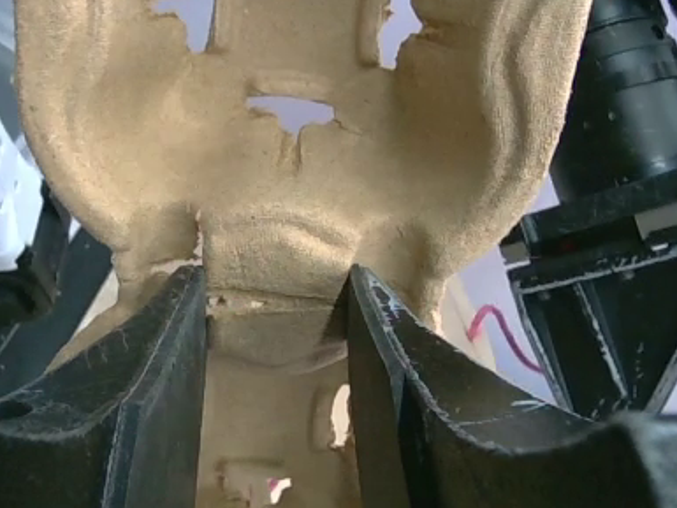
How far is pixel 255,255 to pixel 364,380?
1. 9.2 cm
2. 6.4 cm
2

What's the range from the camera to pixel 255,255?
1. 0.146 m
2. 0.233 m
1

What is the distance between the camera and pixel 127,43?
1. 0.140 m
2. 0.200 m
1

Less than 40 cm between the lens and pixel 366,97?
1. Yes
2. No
1

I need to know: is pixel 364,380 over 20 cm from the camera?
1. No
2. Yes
1

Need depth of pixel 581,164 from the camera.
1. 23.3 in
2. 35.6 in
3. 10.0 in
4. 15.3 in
3

